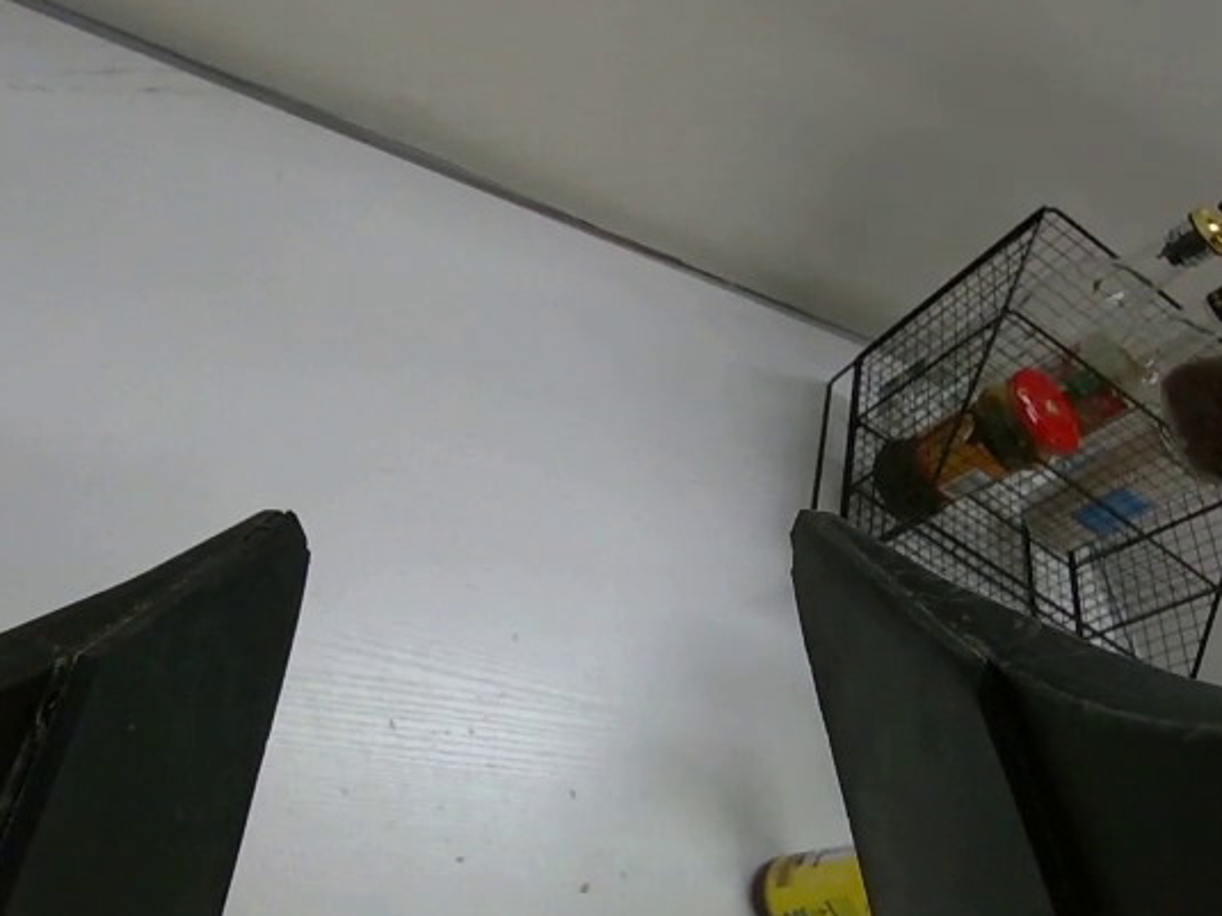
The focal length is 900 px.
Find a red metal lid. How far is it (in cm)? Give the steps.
Location: (1044, 412)
Edges: (1023, 371), (1068, 451)
Size in the image = √((1068 - 1023)² + (451 - 371)²) = 92 px
Real size ≈ 6.1 cm
Depth = focal length · real size / size in the image = 900 · 6.1 / 92 = 59.7 cm
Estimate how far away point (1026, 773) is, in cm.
7.5
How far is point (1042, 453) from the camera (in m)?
0.60
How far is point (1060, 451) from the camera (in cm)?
59.9
